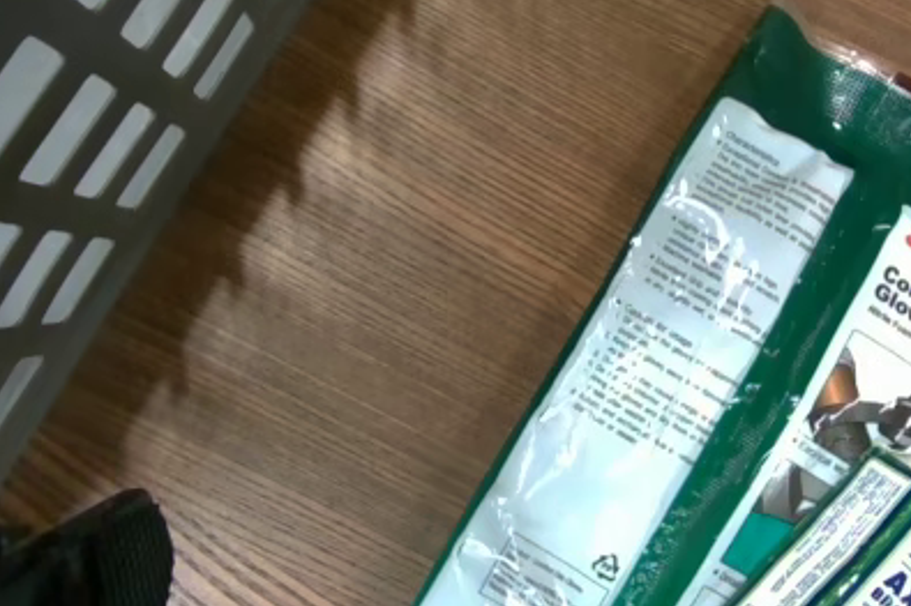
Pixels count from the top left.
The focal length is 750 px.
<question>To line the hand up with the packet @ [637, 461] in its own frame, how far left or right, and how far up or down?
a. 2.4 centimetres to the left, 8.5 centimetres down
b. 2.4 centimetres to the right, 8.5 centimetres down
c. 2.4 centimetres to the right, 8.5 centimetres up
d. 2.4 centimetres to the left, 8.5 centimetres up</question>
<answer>b. 2.4 centimetres to the right, 8.5 centimetres down</answer>
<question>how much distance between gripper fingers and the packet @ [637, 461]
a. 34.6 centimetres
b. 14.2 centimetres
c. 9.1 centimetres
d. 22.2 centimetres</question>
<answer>b. 14.2 centimetres</answer>
